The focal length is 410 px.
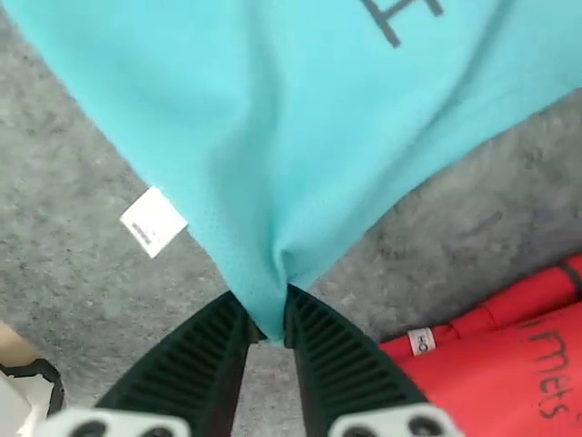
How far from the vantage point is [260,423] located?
0.772 ft

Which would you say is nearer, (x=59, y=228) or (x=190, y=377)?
(x=190, y=377)

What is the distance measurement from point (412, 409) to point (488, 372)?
0.353 feet

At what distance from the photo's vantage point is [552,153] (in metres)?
0.175

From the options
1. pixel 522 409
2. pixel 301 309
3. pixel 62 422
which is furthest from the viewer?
pixel 522 409

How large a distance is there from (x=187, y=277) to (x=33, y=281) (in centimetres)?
7.0

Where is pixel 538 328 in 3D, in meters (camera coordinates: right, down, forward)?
(0.100, 0.045, 0.166)

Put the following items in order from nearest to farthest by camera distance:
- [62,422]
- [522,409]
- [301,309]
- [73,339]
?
[62,422], [301,309], [522,409], [73,339]

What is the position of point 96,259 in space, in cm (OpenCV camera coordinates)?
(-8.6, 2.0, 18.7)

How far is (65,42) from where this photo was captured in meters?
0.139

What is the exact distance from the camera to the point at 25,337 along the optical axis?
20.3cm

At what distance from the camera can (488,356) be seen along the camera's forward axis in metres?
0.166

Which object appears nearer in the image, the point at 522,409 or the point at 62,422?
the point at 62,422

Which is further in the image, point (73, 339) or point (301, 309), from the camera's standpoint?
point (73, 339)

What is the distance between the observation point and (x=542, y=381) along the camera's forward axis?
0.158m

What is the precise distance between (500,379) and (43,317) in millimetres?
204

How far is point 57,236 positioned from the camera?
0.597 feet

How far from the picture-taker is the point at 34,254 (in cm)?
18.5

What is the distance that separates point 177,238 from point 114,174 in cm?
3.8

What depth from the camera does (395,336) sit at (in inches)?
8.39

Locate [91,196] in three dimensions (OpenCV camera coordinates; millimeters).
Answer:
(-83, -8, 175)

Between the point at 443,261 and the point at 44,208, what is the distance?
0.180 m

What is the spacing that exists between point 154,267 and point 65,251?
39 millimetres
